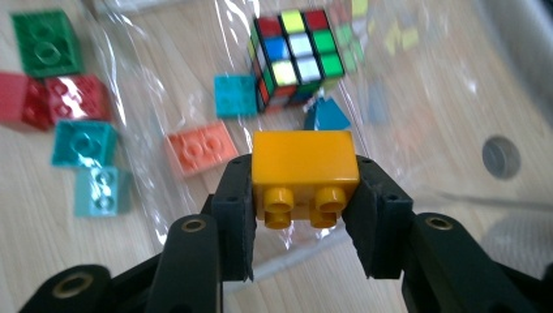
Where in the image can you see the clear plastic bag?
(418, 131)

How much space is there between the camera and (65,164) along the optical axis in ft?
0.61

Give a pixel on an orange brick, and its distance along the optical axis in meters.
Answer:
[198,150], 0.205 meters

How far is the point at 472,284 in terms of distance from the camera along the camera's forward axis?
4.9cm

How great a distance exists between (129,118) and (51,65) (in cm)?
5.8

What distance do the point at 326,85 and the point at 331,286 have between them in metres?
0.16

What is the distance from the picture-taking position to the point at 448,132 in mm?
289

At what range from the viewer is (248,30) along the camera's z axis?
0.26 meters

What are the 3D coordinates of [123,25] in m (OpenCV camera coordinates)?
(-0.125, -0.108, 0.231)

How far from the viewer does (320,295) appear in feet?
0.76

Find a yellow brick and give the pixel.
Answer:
(304, 162)

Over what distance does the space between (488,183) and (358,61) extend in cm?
18.4

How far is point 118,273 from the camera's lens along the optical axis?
202mm

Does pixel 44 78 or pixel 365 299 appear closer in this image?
pixel 44 78

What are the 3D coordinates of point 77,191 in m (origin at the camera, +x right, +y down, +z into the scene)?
(-0.131, 0.023, 0.186)

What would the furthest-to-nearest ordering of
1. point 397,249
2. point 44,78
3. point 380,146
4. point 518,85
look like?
point 518,85 > point 380,146 > point 44,78 > point 397,249

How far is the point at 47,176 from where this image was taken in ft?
0.66

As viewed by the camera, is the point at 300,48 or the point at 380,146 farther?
the point at 380,146

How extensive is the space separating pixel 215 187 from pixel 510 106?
13.11 inches

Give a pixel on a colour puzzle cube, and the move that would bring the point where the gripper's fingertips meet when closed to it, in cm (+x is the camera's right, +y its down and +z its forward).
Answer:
(296, 55), offset (0.5, -7.7, 8.6)

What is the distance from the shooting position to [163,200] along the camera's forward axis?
21.7 cm
